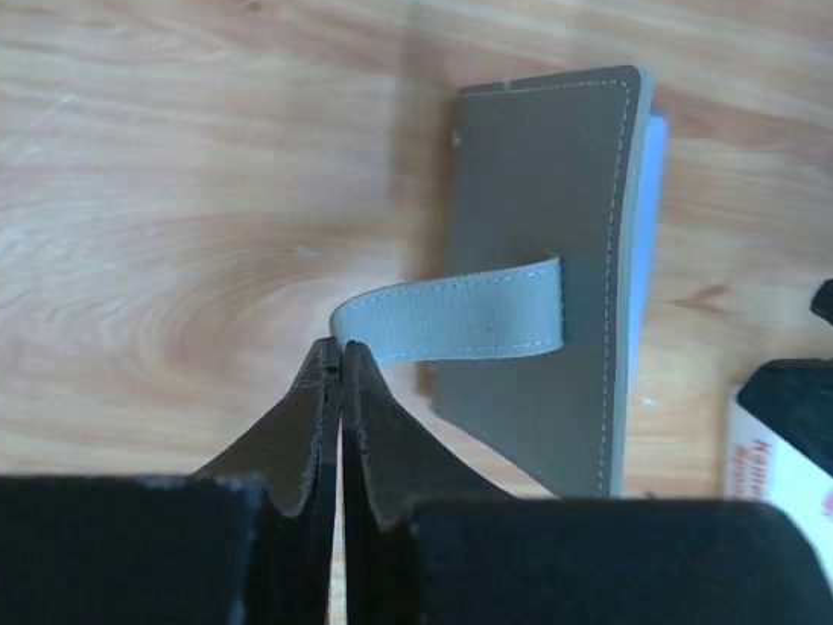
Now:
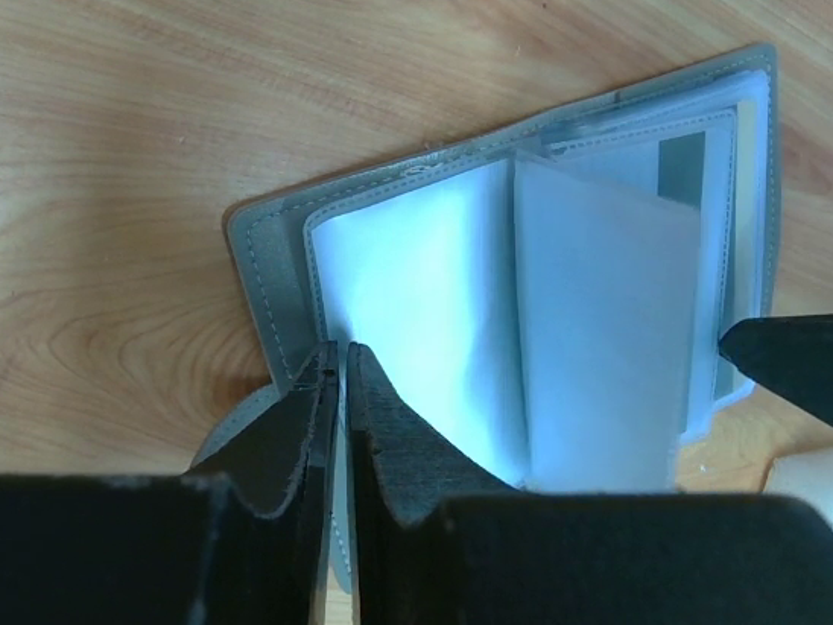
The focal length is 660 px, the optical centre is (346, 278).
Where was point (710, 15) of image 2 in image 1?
[530, 10]
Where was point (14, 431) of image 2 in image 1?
[30, 387]
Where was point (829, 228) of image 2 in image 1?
[724, 166]
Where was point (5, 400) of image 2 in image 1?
[21, 366]
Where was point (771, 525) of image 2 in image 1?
on the gripper
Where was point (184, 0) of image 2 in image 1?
[95, 86]
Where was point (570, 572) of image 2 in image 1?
on the gripper
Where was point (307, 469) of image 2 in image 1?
on the gripper
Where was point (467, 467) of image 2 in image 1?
on the gripper
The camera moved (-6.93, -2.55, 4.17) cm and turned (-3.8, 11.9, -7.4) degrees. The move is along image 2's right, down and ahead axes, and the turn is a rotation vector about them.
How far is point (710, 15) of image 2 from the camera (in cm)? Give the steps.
In image 1: (530, 10)
Lens distortion: small
Corrected for the turn = (530, 10) rotated by (3.8, -11.9, 7.4) degrees = (427, -13)
Shift in x = 427 - 710 = -283 px
Pixels from centre = 427 - 346 = 81 px
Depth = (focal length * move right - pixels from centre * move ahead) / shift = (660 * (-6.93) - 81 * 4.17) / (-283) = (-4573.8 - 337.77) / (-283) = -4911.57 / (-283) = 17.4 cm
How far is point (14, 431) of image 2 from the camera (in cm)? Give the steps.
In image 1: (30, 387)
Lens distortion: small
Corrected for the turn = (30, 387) rotated by (3.8, -11.9, 7.4) degrees = (-167, 298)
Shift in x = -167 - 14 = -181 px
Pixels from centre = -167 - 346 = -513 px
Depth = (focal length * move right - pixels from centre * move ahead) / shift = (660 * (-6.93) - (-513) * 4.17) / (-181) = (-4573.8 - (-2139.21)) / (-181) = -2434.59 / (-181) = 13.5 cm
